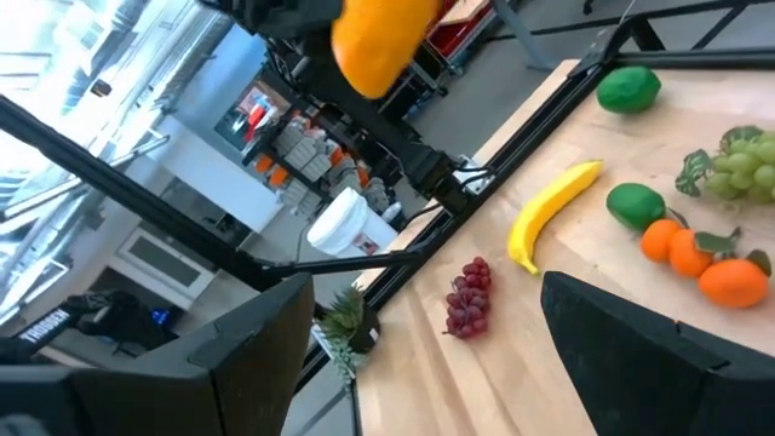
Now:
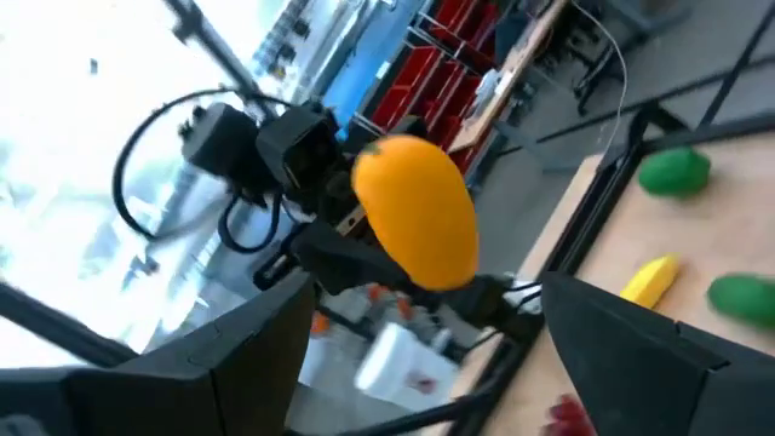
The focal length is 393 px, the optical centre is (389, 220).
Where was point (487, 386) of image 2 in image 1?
[419, 246]
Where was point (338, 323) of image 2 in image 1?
[296, 179]
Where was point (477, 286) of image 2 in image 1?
[431, 159]
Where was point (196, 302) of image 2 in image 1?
[151, 134]
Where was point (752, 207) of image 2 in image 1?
[672, 134]
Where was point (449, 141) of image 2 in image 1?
[445, 11]
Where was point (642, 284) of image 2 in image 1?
[566, 181]
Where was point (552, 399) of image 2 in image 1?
[469, 260]
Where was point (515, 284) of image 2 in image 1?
[466, 166]
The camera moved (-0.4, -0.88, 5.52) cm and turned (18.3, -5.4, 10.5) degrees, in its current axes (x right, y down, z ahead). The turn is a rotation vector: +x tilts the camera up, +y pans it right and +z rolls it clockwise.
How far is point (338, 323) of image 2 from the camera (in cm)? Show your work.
Same point in image 1: (296, 179)
Lens distortion: small
Without the rotation = (296, 179) rotated by (-18.3, 5.4, -10.5) degrees = (338, 320)
Shift in y = 320 - 323 = -3 px, too small to triangulate
Estimated depth ≈ 260.7 cm
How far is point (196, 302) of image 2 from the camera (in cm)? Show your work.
Same point in image 1: (151, 134)
Lens distortion: small
Without the rotation = (151, 134) rotated by (-18.3, 5.4, -10.5) degrees = (200, 301)
Shift in x = 200 - 196 = 4 px, too small to triangulate
Estimated depth ≈ 493.5 cm
